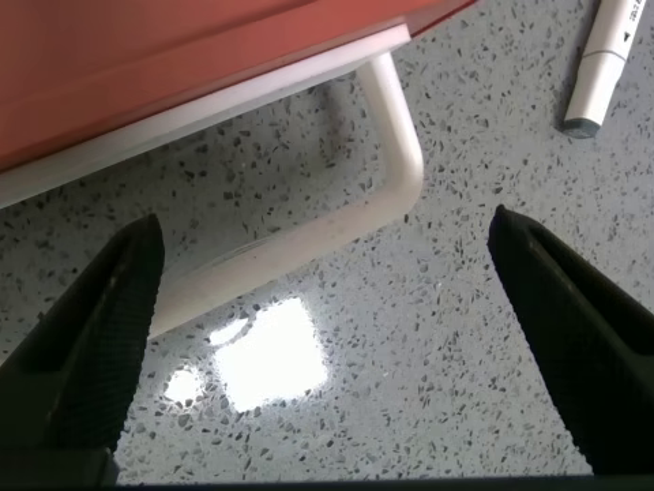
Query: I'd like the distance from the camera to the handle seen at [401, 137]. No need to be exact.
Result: approximately 14cm
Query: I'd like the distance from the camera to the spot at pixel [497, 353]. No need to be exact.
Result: approximately 22cm
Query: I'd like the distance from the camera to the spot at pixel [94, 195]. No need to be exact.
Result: approximately 15cm
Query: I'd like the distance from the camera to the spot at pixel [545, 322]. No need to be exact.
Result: approximately 10cm
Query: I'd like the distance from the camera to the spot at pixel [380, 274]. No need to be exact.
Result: approximately 19cm
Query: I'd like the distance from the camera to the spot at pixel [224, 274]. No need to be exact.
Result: approximately 13cm
